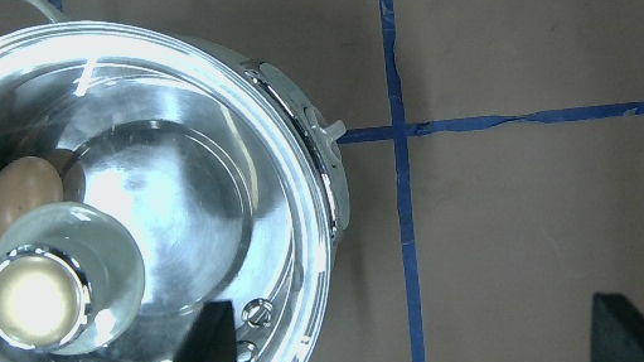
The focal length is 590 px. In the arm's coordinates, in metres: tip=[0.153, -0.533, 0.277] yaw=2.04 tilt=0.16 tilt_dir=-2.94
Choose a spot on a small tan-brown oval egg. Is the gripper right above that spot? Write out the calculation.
Small tan-brown oval egg: at (20, 183)
Where the gripper would land: (367, 194)
Gap right in the picture ≈ -0.211 m
Gap up in the picture ≈ 0.020 m
Picture right, in the arm's axes = (cos(yaw), sin(yaw)) = (cos(2.04), sin(2.04)) = (-0.452, 0.892)
Picture up, in the arm's axes = (-sin(yaw), cos(yaw)) = (-0.892, -0.452)
Move = gap right * picture right + gap up * picture up = -0.211 * (-0.452, 0.892) + 0.020 * (-0.892, -0.452) = (0.078, -0.197) m
New position = tip + move = (0.153, -0.533) + (0.078, -0.197) = (0.231, -0.730) m
Distance to move = sqrt(0.078^2 + (-0.197)^2) = 0.212 m
Lined up (within 0.02 m)? 0.212 >= 0.02, so no
